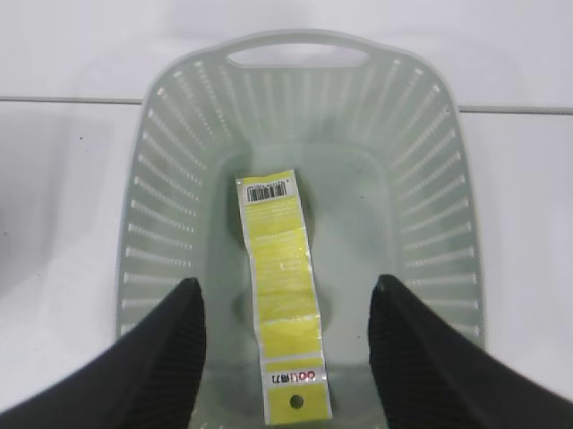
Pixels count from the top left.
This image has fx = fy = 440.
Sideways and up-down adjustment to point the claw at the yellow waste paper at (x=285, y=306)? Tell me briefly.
Shift it 0.1 inches right and 3.6 inches down.
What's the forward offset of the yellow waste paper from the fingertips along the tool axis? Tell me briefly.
About 4.3 inches along the axis.
